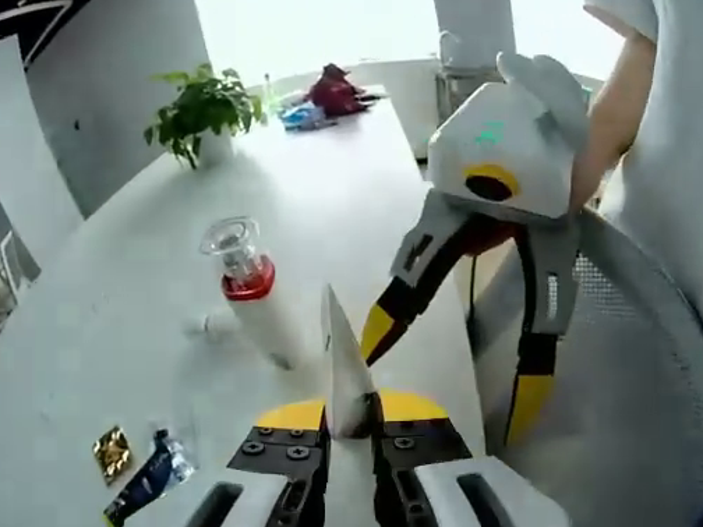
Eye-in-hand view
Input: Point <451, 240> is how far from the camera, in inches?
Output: 6.8 in
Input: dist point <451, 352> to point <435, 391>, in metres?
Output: 0.046 m
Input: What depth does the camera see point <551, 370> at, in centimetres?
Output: 12.2 cm
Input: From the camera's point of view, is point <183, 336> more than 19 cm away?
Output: yes
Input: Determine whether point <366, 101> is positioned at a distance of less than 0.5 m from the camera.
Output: no
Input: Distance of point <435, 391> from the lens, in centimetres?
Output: 24.9 cm
